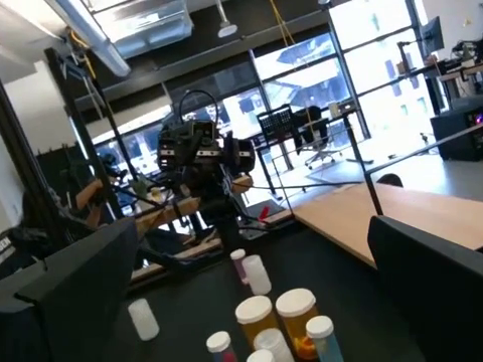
distance left right from fingers to the white-capped blue bottle at 319,327?
Answer:
Right: 7.5 centimetres
Would the white-capped blue bottle at 319,327 remain out ahead of the end effector after it moves 20 centimetres forward? Answer yes or no.
Answer:
No
